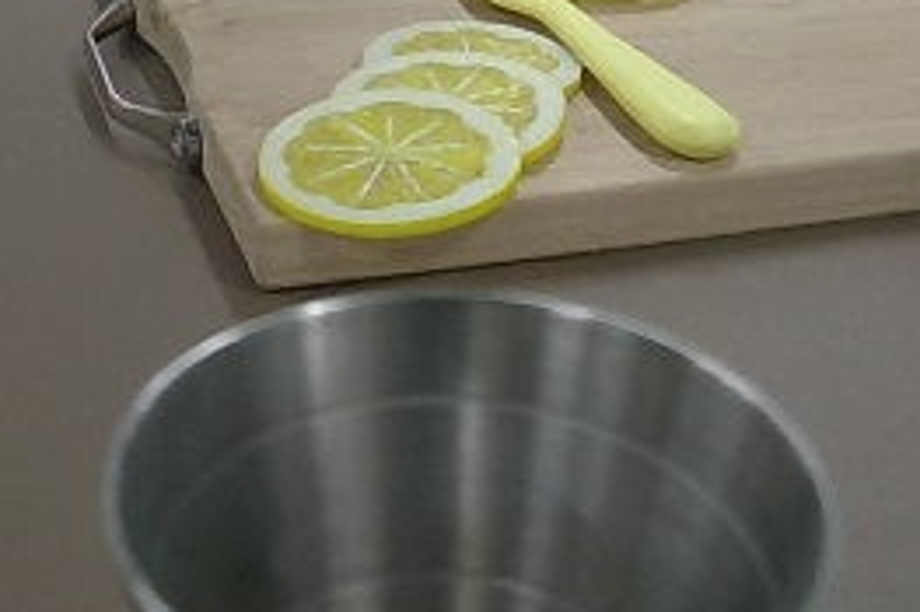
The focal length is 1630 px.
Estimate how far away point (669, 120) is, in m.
0.39
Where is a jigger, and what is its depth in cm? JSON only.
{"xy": [480, 561], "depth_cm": 13.6}
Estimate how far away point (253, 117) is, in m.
0.40
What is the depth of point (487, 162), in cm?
36.2
